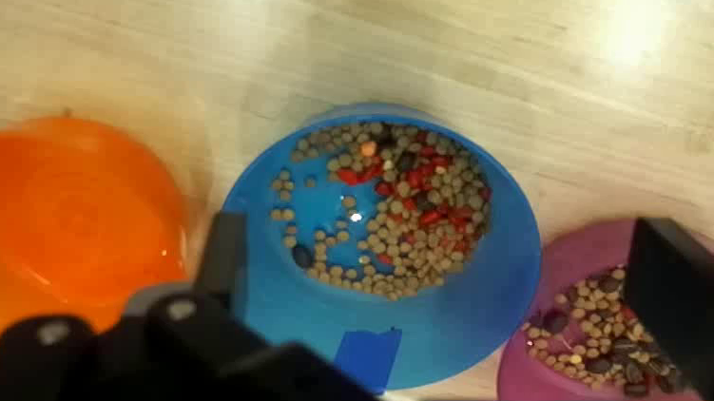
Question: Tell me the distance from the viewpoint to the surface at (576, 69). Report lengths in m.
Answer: 0.272

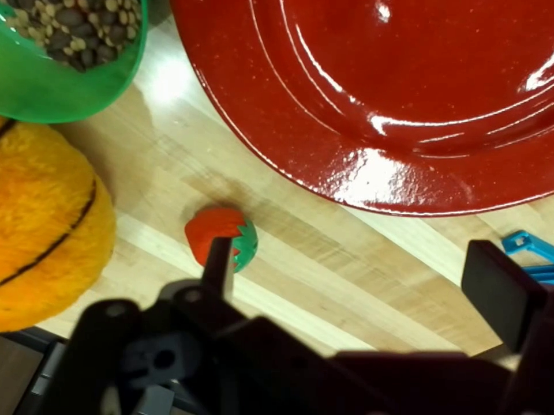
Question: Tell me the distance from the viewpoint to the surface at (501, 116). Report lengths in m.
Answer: 0.229

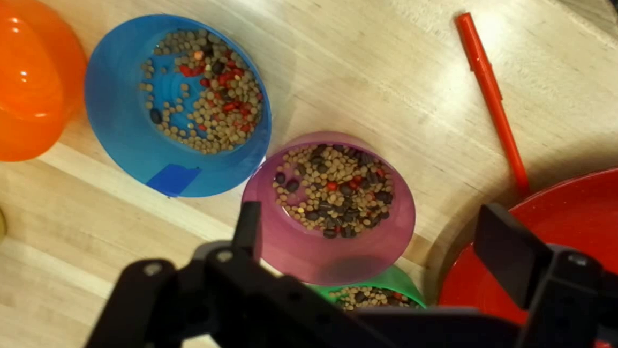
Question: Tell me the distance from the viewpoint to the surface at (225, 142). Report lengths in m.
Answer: 0.297

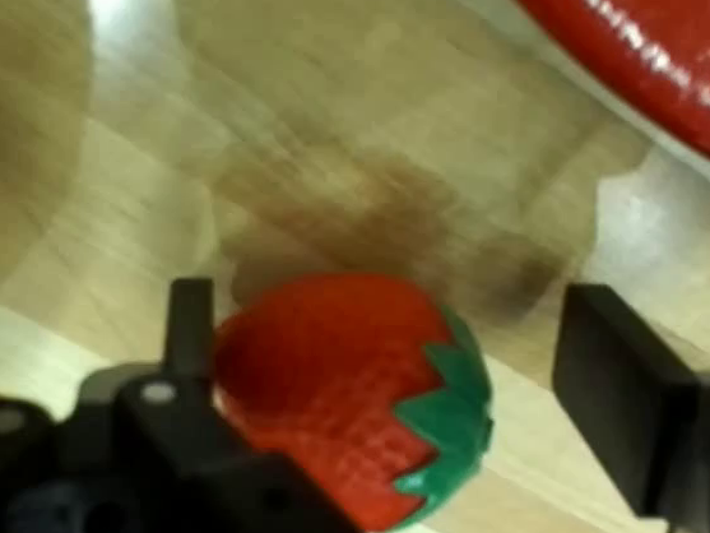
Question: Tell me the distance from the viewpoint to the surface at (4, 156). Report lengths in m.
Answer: 0.161

